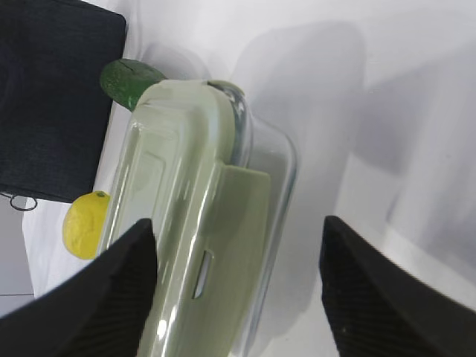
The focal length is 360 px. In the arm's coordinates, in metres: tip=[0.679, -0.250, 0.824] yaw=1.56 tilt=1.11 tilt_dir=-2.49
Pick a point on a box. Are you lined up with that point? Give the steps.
Box: pixel (201, 224)
Going straight down, the gripper lands at: (341, 254)
Error right in the picture ≈ -0.020 m
Error up in the picture ≈ 0.009 m
Picture right, in the arm's axes = (cos(yaw), sin(yaw)) = (cos(1.56), sin(1.56)) = (0.011, 1.000)
Picture up, in the arm's axes = (-sin(yaw), cos(yaw)) = (-1.000, 0.011)
Move = error right · picture right + error up · picture up = -0.020 · (0.011, 1.000) + 0.009 · (-1.000, 0.011) = (-0.009, -0.020) m
Goal = tip + move = (0.679, -0.250) + (-0.009, -0.020) = (0.670, -0.270) m
Length of the move = √((-0.009)² + (-0.020)²) = 0.022 m
Lined up (within 0.02 m)? 0.022 ≥ 0.02, so no
